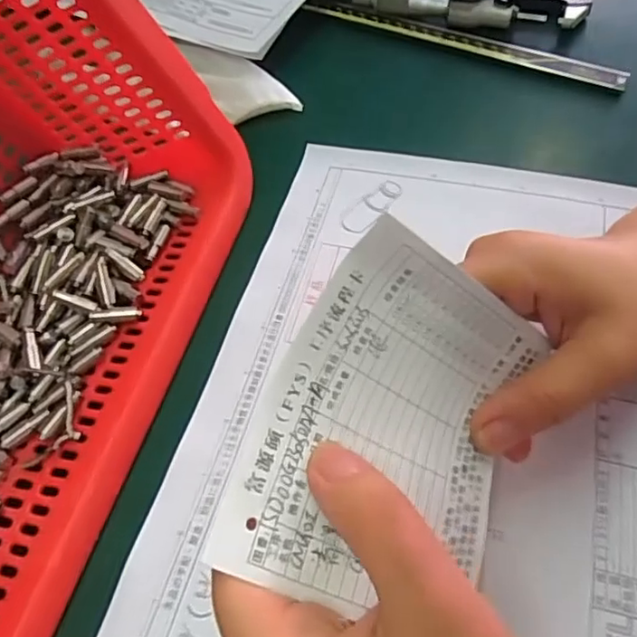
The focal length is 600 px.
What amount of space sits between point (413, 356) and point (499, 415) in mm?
37

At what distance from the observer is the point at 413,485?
0.200 metres

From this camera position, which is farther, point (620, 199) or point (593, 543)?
point (620, 199)

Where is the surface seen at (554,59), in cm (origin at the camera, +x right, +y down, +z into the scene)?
(15.1, -16.6, 35.5)

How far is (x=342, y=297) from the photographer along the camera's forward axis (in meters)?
0.186

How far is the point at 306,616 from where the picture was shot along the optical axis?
166 millimetres

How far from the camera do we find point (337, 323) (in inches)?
7.38

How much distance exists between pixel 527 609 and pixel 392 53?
33.2cm

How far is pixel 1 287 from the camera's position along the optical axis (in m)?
0.309

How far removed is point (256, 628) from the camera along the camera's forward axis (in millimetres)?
160

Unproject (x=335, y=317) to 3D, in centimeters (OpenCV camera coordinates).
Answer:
(0.6, -0.1, 18.7)

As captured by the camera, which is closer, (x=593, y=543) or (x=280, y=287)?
(x=593, y=543)

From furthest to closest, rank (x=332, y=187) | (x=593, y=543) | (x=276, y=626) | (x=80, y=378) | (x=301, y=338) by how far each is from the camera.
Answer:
1. (x=332, y=187)
2. (x=80, y=378)
3. (x=593, y=543)
4. (x=301, y=338)
5. (x=276, y=626)

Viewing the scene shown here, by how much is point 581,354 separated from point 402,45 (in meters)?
0.277

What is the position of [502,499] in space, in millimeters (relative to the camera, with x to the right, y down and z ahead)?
(75, 71, 246)

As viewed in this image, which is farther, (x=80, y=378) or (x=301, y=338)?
(x=80, y=378)

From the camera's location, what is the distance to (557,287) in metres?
0.200

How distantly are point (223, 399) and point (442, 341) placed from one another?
123mm

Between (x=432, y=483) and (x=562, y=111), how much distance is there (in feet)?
0.836

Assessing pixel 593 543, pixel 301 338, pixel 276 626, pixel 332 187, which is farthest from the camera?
pixel 332 187

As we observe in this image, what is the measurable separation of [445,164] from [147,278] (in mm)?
174

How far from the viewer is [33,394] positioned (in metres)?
0.284

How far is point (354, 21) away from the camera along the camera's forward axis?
403 millimetres
